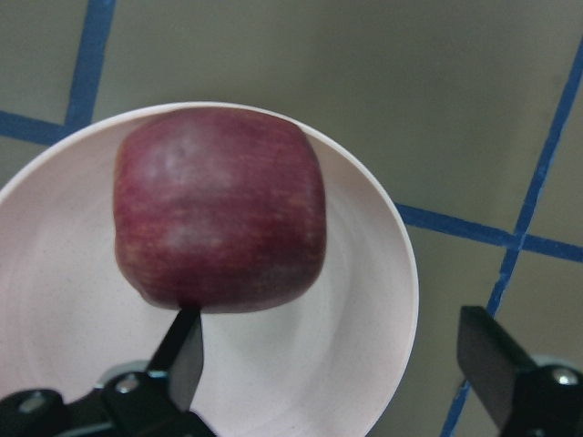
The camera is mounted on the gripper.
How much jaw opening does the apple seen at (219, 200) require?
Answer: Roughly 7.0 cm.
How far would I have to move to get from the apple seen at (219, 200) to the plate seen at (311, 366) in a straight line?
Answer: Roughly 13.2 cm.
For the plate seen at (311, 366) and the apple seen at (219, 200), whose distance to the camera is larger?
Answer: The plate.
